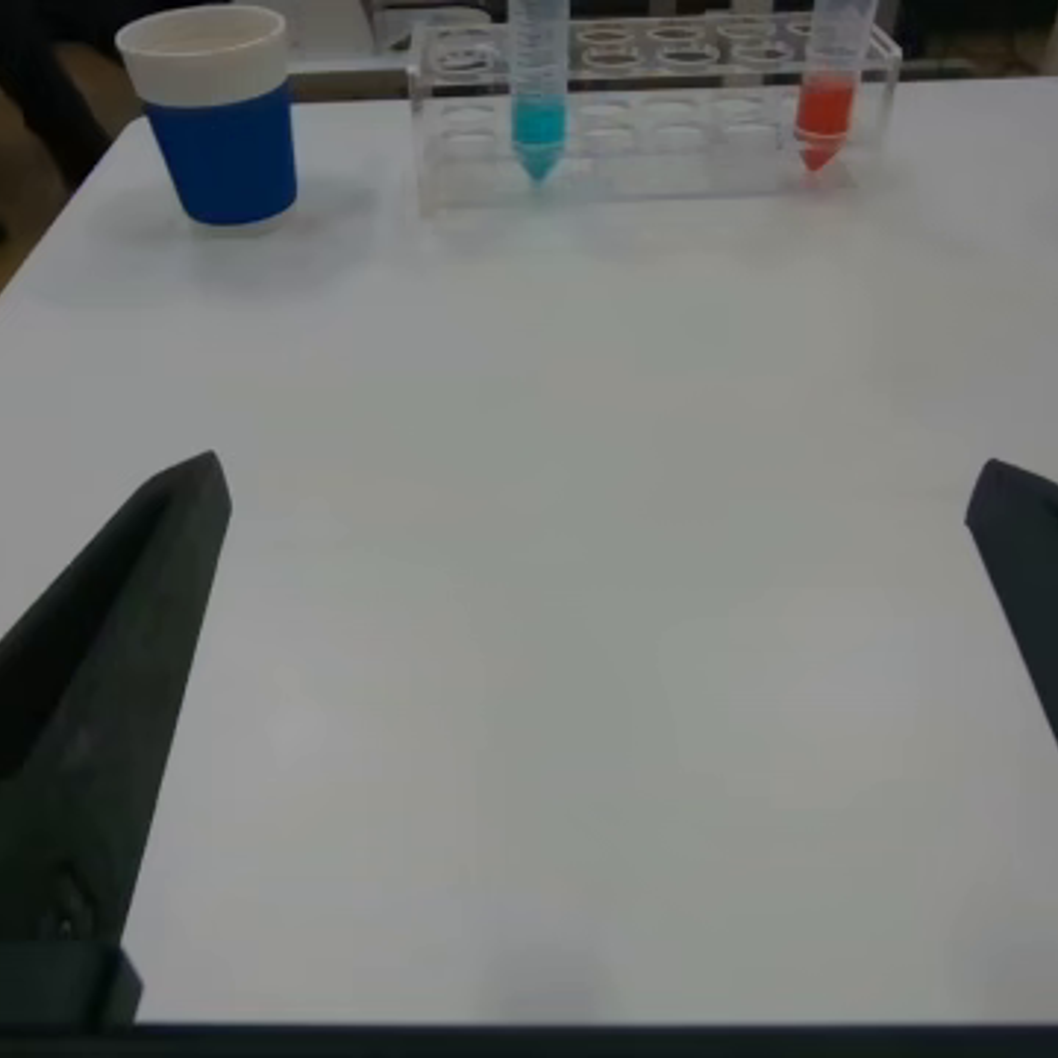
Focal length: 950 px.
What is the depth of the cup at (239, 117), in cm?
44.1
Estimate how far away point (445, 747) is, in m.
0.268
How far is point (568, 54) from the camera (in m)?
0.461
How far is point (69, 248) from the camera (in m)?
0.482
